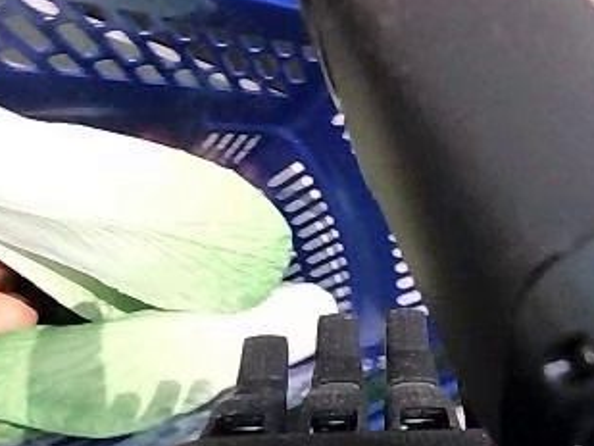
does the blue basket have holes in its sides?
yes, lots of slots

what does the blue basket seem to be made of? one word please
plastic

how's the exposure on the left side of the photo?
very bright, partly washed out

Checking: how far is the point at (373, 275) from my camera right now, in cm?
Roughly 53.3 cm.

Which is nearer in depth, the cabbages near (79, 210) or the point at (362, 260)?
The cabbages near (79, 210) is in front.

